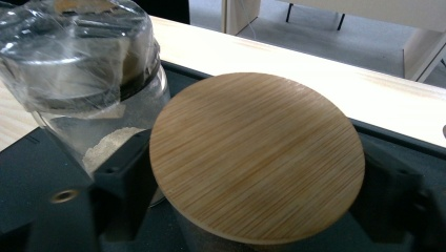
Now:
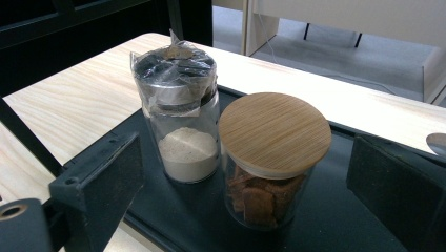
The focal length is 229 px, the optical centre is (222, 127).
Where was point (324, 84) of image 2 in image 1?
[316, 65]
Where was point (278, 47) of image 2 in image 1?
[260, 30]
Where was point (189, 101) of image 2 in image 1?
[96, 90]
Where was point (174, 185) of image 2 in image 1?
hidden
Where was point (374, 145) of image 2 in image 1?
on the gripper
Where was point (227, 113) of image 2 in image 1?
[170, 112]
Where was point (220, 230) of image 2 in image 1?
out of view
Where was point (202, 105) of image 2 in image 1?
[126, 97]
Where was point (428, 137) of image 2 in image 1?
[445, 128]
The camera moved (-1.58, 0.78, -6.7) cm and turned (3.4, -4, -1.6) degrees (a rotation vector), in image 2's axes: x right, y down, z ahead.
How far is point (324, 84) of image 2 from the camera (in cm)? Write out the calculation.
Same point in image 1: (316, 65)
Lens distortion: small
Without the rotation = (316, 65) rotated by (-3.4, 4, 1.6) degrees = (335, 81)
Disparity in x = 335 - 324 = 11 px
Pixels from centre = 335 - 222 = 113 px
Depth = (focal length * move right - pixels from centre * move ahead) / disparity = (229 * (-1.58) - 113 * (-6.7)) / 11 = (-361.82 - (-757.1)) / 11 = 395.28 / 11 = 35.9 cm
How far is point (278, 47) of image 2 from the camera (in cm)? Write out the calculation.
Same point in image 1: (260, 30)
Lens distortion: small
Without the rotation = (260, 30) rotated by (-3.4, 4, 1.6) degrees = (278, 46)
Disparity in y = 46 - 47 = -1 px, too small to triangulate
Estimated depth ≈ 189.5 cm
